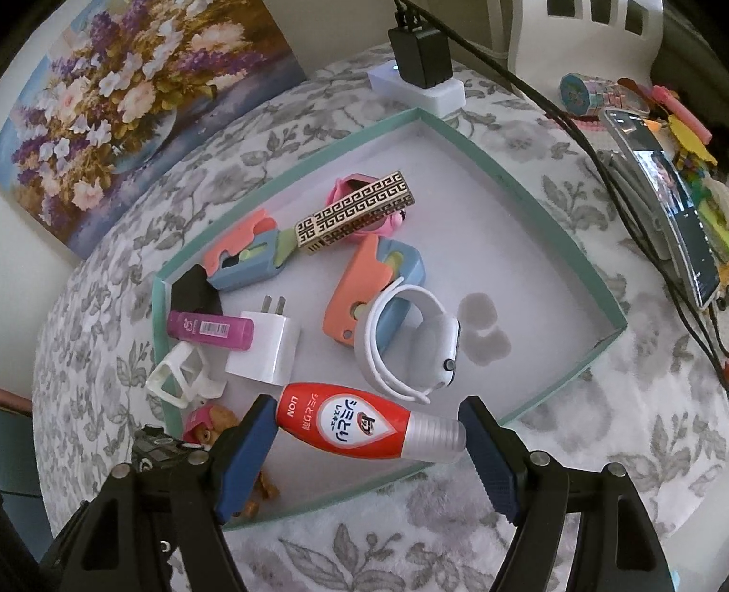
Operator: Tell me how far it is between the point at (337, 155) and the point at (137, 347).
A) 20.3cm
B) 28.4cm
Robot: B) 28.4cm
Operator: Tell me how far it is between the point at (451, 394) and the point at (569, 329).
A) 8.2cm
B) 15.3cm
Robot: A) 8.2cm
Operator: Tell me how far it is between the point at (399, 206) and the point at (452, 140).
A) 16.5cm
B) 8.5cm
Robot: B) 8.5cm
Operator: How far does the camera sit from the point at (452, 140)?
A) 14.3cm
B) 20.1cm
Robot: B) 20.1cm
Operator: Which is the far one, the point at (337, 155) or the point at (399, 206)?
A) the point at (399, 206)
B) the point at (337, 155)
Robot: B) the point at (337, 155)
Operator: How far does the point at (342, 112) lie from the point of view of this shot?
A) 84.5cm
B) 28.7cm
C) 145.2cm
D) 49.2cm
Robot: B) 28.7cm
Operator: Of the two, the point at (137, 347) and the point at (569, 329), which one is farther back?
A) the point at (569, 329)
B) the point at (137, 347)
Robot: B) the point at (137, 347)
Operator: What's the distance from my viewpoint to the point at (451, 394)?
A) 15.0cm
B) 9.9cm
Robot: A) 15.0cm
